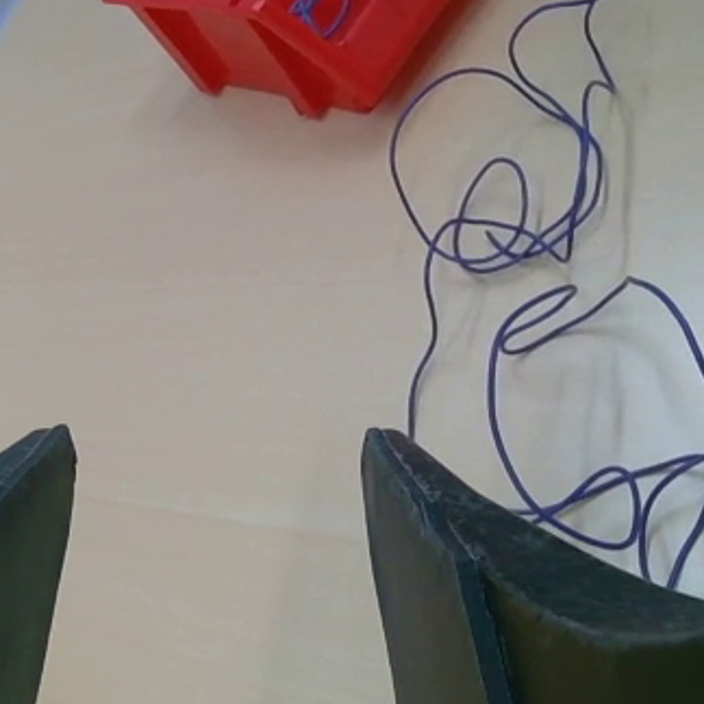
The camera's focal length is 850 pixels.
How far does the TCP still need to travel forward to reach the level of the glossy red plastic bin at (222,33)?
around 0.311m
